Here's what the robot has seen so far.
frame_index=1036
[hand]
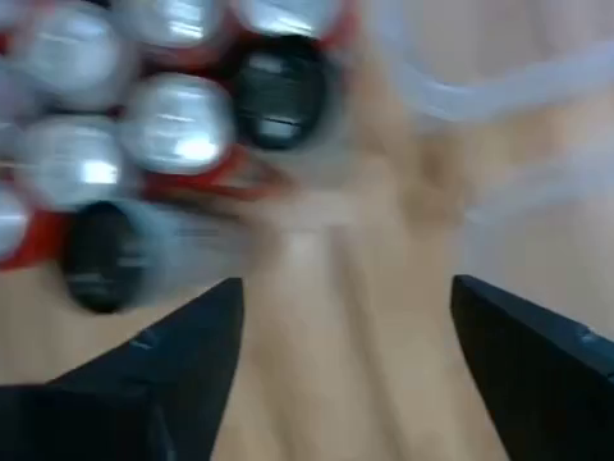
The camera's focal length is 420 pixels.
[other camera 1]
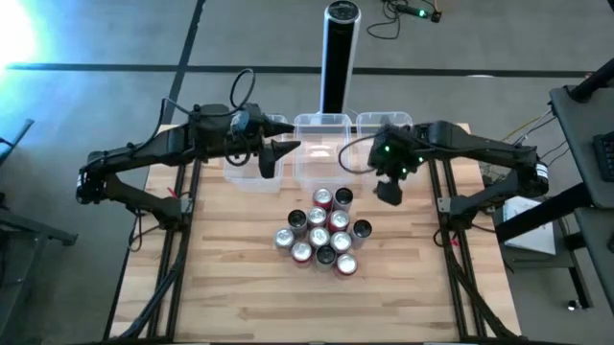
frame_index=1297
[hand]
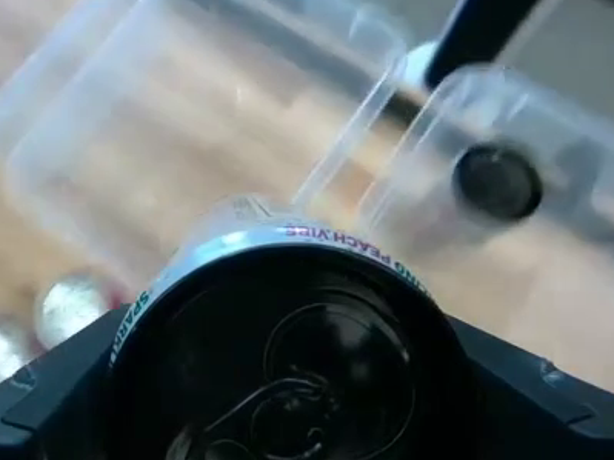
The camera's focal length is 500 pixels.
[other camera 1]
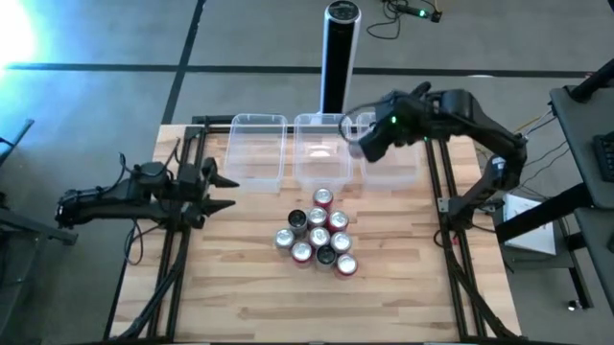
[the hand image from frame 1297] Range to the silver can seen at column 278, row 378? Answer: ~7.7 centimeters.
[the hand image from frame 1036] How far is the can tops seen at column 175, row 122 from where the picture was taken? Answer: ~22.9 centimeters.
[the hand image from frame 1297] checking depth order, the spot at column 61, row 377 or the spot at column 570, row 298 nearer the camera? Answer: The spot at column 61, row 377.
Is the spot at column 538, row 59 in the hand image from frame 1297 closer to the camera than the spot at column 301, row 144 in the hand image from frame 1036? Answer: No.
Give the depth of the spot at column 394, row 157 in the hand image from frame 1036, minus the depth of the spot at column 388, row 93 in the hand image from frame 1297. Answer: -18.7 centimeters.
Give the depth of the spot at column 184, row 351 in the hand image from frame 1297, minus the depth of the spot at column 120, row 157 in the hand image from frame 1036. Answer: -16.1 centimeters.
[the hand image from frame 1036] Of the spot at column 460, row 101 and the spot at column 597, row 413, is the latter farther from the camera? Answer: No.
